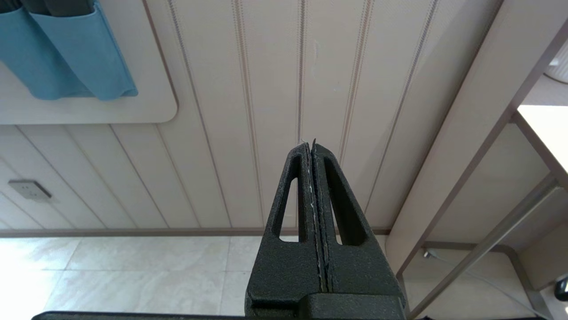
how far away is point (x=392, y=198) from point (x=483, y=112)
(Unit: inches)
My estimate is 18.6 in.
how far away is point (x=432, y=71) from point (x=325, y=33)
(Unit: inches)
My estimate is 10.3 in.
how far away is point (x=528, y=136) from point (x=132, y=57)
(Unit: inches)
My estimate is 29.1 in.
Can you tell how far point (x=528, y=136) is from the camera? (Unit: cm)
That's 45.7 cm.
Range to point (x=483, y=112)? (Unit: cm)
About 55.5 cm from the camera.
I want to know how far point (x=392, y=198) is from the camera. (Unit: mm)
The camera is 975 mm from point (x=392, y=198).
